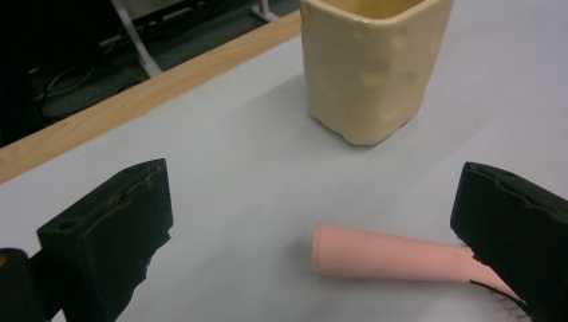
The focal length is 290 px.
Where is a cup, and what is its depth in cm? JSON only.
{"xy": [369, 66], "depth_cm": 18.5}
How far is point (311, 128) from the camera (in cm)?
27.3
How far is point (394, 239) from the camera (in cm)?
17.0
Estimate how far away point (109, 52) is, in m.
1.680
